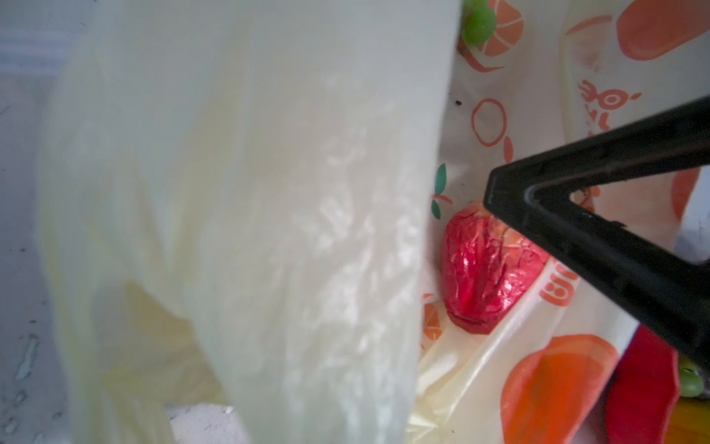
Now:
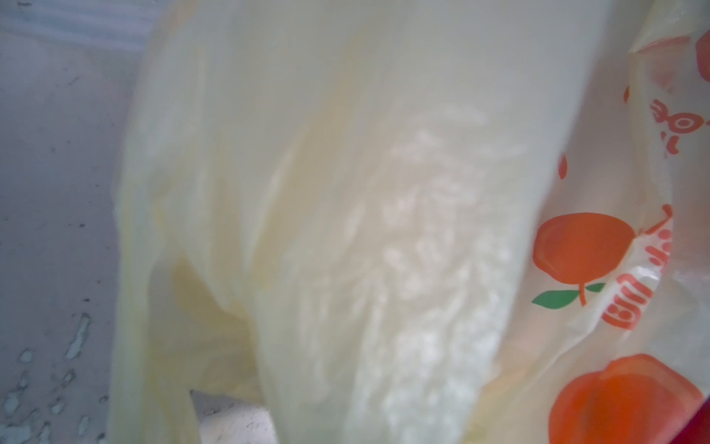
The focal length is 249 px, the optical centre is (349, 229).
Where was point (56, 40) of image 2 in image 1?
out of view
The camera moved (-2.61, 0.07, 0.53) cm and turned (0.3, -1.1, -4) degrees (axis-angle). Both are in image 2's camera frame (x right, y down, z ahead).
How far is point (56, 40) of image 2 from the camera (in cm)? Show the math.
In image 1: out of view, so can't triangulate
Depth by eye ≈ 10.0 cm
